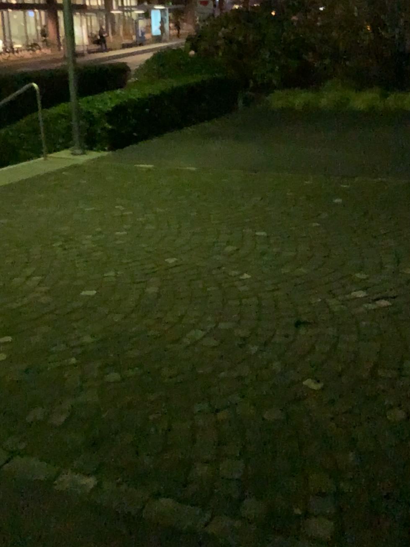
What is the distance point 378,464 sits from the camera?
2.49 metres

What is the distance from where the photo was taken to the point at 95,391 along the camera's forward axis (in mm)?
3008

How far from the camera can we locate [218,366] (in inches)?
126

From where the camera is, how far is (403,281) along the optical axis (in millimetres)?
4161

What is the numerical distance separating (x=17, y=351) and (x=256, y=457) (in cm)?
147

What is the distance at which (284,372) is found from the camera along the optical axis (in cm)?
313

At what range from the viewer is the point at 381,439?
262 centimetres

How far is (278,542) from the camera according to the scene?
7.00ft

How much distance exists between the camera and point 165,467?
98.0 inches

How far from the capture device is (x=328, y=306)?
12.6 feet

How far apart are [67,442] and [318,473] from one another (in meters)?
0.97

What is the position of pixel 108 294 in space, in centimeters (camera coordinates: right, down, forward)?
(-59, 13, 409)

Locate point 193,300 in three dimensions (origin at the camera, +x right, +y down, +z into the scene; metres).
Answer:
(-0.07, 0.16, 3.97)

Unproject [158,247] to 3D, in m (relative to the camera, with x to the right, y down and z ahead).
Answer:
(-0.34, -0.19, 4.94)
